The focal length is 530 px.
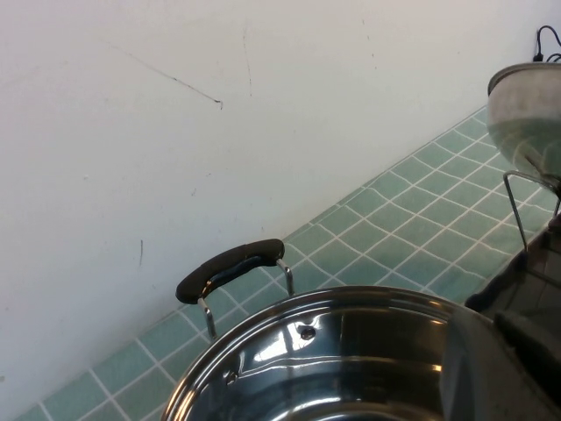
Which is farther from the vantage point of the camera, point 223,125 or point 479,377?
point 223,125

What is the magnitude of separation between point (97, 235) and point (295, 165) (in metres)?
0.24

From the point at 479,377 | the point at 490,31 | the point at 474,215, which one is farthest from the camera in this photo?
the point at 490,31

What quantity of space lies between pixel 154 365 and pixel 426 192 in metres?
0.42

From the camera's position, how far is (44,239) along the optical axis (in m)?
0.44

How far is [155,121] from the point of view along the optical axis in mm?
467

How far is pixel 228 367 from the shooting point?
1.179 ft

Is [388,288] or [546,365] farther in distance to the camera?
[388,288]

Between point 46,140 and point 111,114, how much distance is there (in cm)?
5.5

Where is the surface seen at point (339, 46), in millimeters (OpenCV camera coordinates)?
(68, -189, 587)

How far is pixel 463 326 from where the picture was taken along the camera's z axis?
103 mm

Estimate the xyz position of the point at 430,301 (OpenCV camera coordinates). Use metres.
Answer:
(0.104, 0.057, 0.360)

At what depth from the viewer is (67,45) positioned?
39.3 centimetres

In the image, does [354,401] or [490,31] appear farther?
[490,31]

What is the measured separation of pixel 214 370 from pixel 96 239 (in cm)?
19.0

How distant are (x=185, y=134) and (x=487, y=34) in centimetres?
54.2

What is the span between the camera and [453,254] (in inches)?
24.01

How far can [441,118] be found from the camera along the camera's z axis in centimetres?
80.5

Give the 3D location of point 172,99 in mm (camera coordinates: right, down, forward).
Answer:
(-93, -105, 470)

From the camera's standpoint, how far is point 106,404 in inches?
19.24

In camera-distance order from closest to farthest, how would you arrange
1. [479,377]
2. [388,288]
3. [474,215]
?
1. [479,377]
2. [388,288]
3. [474,215]

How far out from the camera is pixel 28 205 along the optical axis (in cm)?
42.0

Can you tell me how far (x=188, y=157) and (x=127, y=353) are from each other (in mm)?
207
